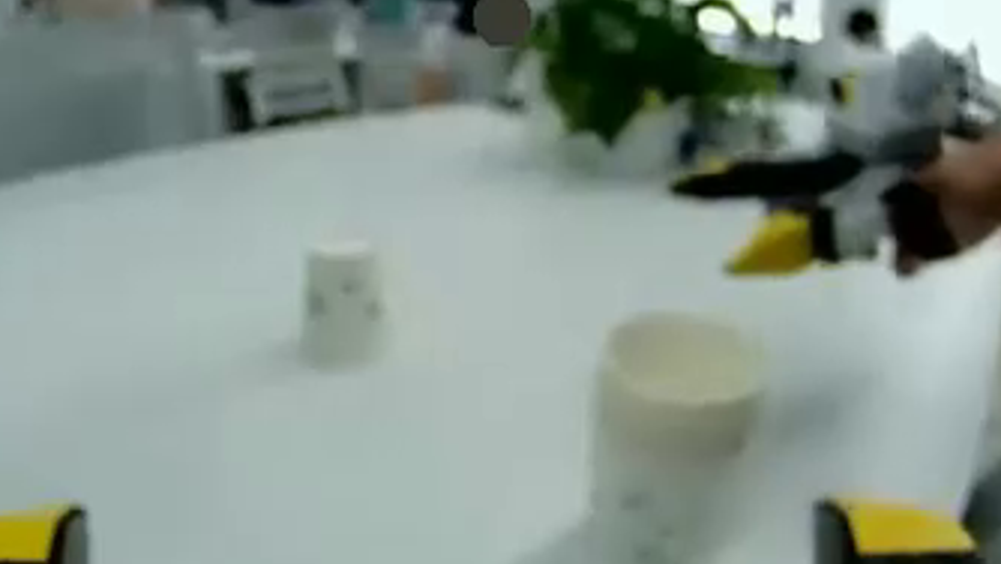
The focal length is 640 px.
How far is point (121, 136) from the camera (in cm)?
105.5
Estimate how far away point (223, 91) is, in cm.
287.4
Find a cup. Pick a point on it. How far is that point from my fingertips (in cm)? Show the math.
Where the fingertips would meet: pixel (422, 485), depth ≈ 12.4 cm
Cup: pixel (346, 274), depth ≈ 42.2 cm
Ahead = object depth - fingertip depth = 42.2 - 12.4 = 29.8 cm
Right of the fingertips ≈ -5.7 cm
Down from the fingertips ≈ -2.7 cm
Total distance = √(ahead² + right² + down²) = √(29.8² + (-5.7)² + (-2.7)²) = 30.5 cm
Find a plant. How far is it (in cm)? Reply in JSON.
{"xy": [624, 55], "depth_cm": 78.2}
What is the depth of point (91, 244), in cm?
65.6
